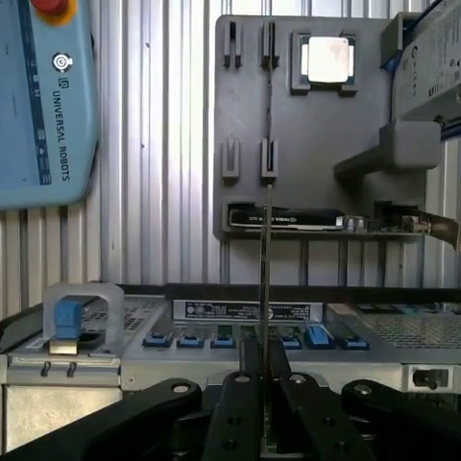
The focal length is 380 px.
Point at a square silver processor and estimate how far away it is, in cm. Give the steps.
Location: (326, 55)
Endpoints: (302, 60), (351, 60)
Apparent size = 351 - 302 = 49 px
Physical size ≈ 4.7 cm
Depth = focal length · physical size / apparent size = 380 · 4.7 / 49 = 36.4 cm
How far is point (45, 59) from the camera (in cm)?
32.8
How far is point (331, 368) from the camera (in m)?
0.21
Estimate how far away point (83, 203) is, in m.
0.37
